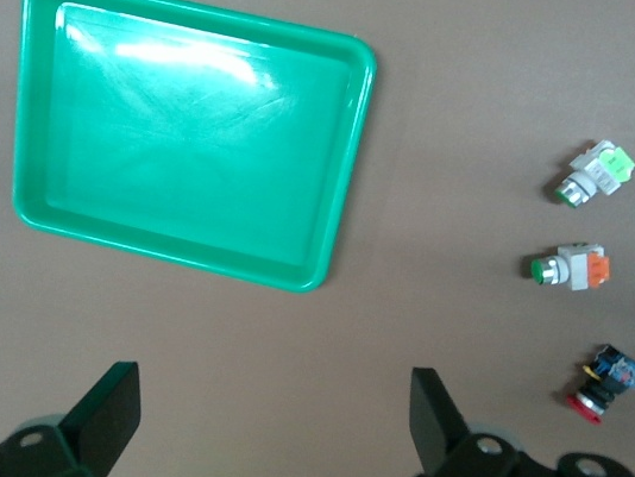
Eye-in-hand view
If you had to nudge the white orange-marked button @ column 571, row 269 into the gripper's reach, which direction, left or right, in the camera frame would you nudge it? left
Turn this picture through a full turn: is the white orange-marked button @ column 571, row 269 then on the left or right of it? right
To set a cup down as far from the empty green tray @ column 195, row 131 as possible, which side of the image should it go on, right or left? right
